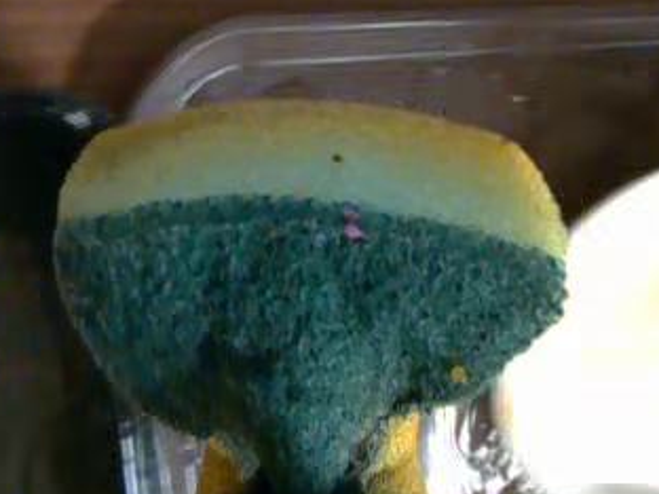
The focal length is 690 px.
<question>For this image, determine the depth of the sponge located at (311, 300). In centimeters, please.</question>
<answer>7.7 cm.</answer>
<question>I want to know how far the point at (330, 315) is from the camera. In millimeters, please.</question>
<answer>78 mm, roughly.</answer>
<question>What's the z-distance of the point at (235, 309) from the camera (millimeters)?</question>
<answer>78 mm from the camera.</answer>
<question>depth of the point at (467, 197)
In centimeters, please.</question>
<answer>The point at (467, 197) sits about 8.3 cm away.</answer>
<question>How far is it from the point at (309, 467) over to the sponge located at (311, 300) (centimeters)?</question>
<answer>The distance is about 2.0 cm.</answer>
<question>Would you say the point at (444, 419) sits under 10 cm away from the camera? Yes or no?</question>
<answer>no</answer>
